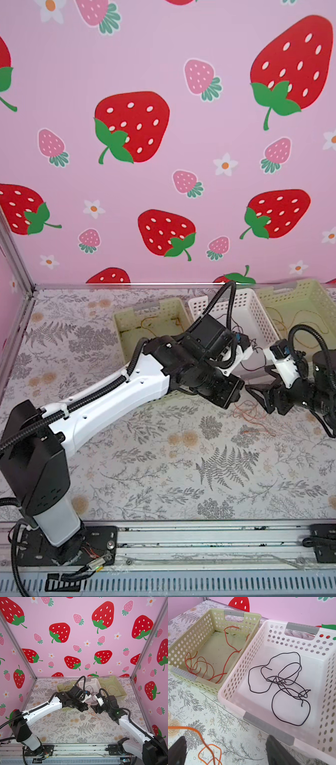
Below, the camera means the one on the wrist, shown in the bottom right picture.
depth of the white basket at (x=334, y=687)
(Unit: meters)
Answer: The white basket at (x=334, y=687) appears at a camera distance of 0.274 m.
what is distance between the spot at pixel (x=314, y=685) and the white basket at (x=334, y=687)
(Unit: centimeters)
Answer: The vector from the spot at pixel (x=314, y=685) to the white basket at (x=334, y=687) has a length of 6.0 cm.
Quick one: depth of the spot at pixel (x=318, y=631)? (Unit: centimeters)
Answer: In camera coordinates, the spot at pixel (x=318, y=631) has a depth of 33.5 cm.
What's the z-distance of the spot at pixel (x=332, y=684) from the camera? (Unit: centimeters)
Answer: The spot at pixel (x=332, y=684) lies at roughly 28.2 cm from the camera.
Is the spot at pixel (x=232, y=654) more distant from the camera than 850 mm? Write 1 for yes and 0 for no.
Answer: 0
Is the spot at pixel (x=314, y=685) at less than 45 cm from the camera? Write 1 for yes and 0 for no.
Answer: 1
